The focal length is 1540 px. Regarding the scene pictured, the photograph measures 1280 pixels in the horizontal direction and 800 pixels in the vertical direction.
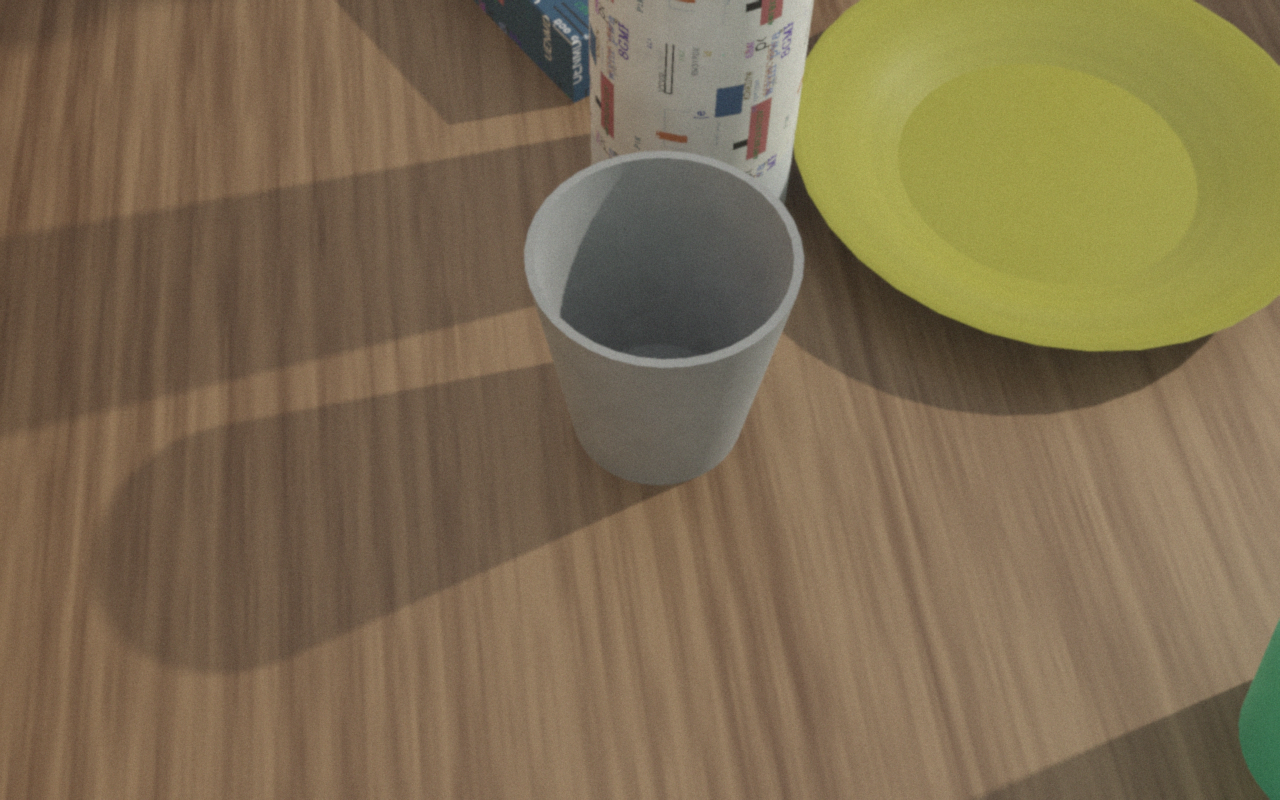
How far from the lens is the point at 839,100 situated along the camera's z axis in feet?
1.998

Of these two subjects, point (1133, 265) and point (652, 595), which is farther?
point (1133, 265)

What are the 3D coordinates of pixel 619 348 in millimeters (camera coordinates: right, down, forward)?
(-7, -18, 551)

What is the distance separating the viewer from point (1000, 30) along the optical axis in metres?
0.642

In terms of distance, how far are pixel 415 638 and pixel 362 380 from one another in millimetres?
104

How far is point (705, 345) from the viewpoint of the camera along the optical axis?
54.7cm

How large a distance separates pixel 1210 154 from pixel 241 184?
0.381m

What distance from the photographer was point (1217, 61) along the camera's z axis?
623mm

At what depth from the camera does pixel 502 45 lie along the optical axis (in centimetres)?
64.6

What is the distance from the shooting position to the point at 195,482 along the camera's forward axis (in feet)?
1.719

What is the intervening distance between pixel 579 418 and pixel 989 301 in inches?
6.28

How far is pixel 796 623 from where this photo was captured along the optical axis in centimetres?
49.8

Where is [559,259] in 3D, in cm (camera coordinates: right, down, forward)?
(-2.6, -4.5, 49.7)

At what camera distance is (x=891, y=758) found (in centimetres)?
47.2

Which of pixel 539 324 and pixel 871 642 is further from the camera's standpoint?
pixel 539 324

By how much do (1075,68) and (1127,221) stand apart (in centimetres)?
8.3

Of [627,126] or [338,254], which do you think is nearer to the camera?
[627,126]
